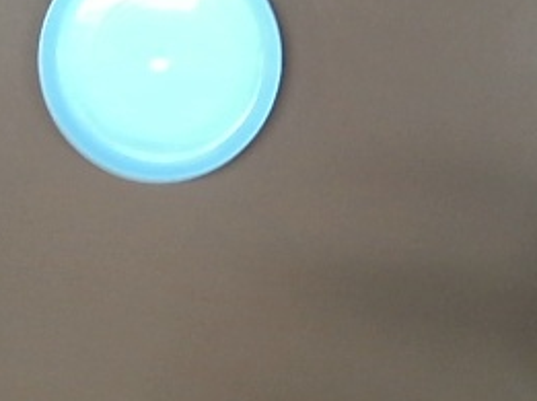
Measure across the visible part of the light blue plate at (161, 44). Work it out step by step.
Physical span ~ 18.4 cm
Edges: (40, 58), (280, 58)
Apparent span = 280 - 40 = 240 px
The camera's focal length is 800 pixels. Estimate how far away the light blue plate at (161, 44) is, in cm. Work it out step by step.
Distance from the camera = focal length * physical span / apparent span = 800 * 18.4 / 240 = 61.3 cm
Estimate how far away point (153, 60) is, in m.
0.614
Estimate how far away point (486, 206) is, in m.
0.618
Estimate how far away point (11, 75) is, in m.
0.633
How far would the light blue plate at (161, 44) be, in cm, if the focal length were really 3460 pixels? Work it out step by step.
Distance from the camera = focal length * physical span / apparent span = 3460 * 18.4 / 240 = 265.3 cm
